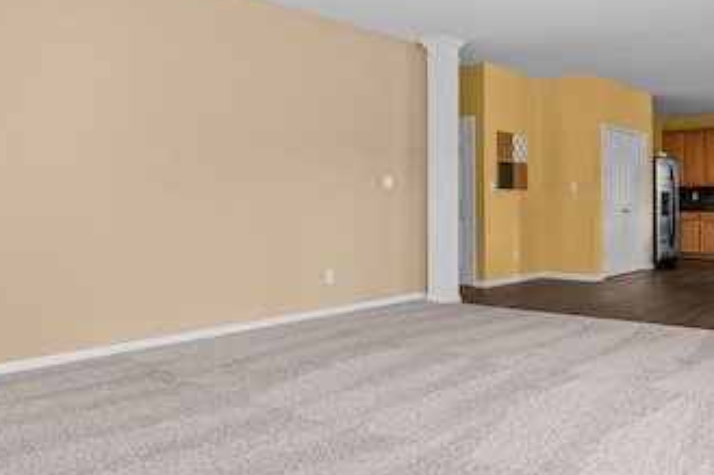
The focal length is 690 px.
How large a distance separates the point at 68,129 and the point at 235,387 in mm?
2006

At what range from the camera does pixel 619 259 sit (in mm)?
8806

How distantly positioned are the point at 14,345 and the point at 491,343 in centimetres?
299

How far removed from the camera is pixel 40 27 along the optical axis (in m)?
4.38

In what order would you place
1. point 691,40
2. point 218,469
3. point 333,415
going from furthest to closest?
point 691,40
point 333,415
point 218,469

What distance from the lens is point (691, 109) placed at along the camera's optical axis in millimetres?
10761

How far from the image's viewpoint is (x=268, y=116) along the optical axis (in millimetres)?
5591

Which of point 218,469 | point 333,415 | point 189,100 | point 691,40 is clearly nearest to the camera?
point 218,469

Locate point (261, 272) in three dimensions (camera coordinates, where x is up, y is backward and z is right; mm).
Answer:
(-272, -5580, -737)

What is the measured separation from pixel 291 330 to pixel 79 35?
2.51 metres

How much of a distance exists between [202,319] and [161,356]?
0.65 m

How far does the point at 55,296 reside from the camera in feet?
14.7

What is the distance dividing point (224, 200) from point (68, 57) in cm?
143

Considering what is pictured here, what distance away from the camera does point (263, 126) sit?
5.56 meters

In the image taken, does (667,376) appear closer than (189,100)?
Yes

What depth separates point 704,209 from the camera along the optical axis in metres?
11.3

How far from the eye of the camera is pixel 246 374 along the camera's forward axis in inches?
161

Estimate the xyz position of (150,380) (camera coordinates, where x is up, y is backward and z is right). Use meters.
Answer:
(-0.80, -4.01, -1.14)

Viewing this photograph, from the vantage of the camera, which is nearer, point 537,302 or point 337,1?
point 337,1

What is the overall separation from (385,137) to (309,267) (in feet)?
4.92

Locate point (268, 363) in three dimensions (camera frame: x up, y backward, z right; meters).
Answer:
(-0.78, -4.35, -0.53)

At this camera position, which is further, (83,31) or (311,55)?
(311,55)

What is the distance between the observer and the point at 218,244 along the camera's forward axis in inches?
208
